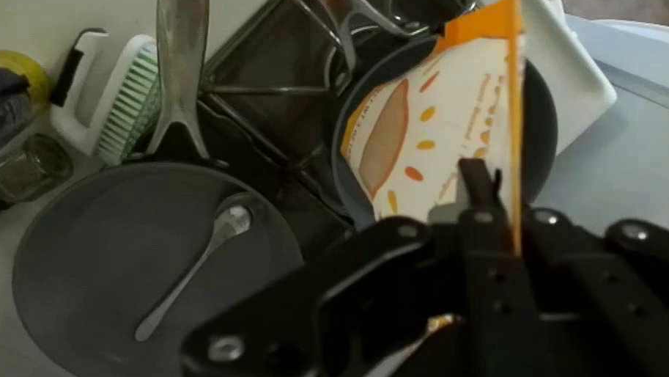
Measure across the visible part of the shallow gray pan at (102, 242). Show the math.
Actual span ≈ 19.0 cm
Opposite edges: (53, 360), (229, 176)
Span in the image = √((229 - 53)² + (360 - 176)²) = 255 px
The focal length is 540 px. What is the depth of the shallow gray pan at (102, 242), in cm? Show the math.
Depth = focal length · actual span / span in the image = 540 · 19.0 / 255 = 40.2 cm
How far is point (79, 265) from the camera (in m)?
0.414
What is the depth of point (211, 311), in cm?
45.7
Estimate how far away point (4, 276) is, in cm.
45.4
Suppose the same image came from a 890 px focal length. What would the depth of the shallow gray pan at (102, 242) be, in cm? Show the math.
Depth = focal length · actual span / span in the image = 890 · 19.0 / 255 = 66.3 cm
